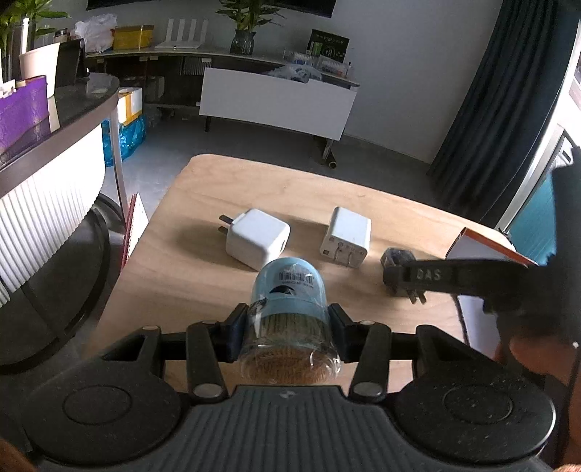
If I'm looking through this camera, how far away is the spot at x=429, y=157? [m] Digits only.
1.478

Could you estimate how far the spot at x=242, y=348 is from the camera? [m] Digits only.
0.110

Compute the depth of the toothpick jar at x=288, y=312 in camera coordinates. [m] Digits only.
0.116

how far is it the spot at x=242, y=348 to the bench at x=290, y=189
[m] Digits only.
0.226

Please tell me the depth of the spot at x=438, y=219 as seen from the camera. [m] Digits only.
0.353

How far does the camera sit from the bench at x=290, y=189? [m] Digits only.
0.305

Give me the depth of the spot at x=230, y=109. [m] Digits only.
0.916

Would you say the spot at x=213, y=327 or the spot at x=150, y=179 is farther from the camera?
spot at x=150, y=179

